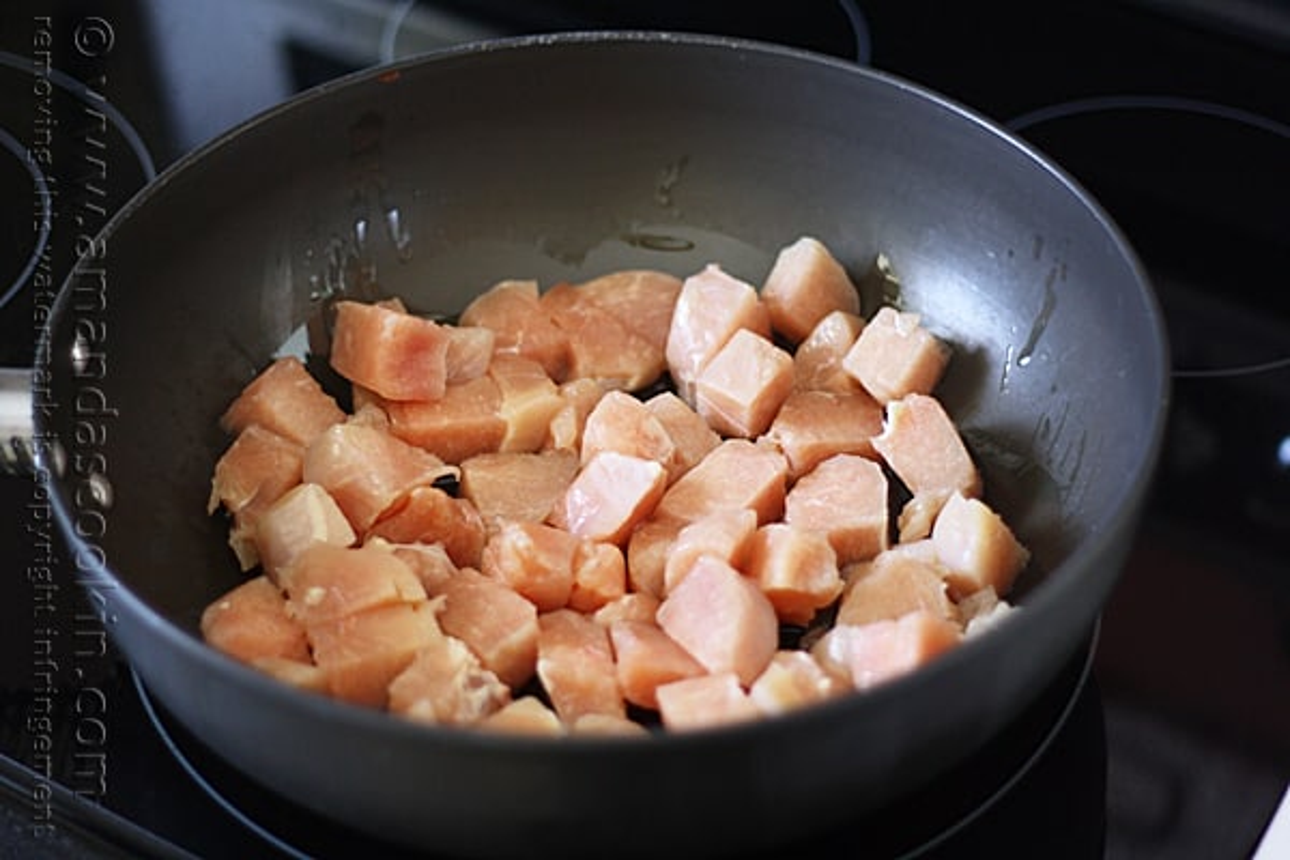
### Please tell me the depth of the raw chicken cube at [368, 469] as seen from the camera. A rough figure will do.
28 in.

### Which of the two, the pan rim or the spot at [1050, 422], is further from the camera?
The spot at [1050, 422] is deeper.

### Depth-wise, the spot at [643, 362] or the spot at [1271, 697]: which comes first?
Should be the spot at [1271, 697].

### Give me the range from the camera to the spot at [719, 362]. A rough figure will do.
It's about 29 in away.

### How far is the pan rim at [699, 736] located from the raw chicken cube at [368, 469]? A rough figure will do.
Roughly 7 in.

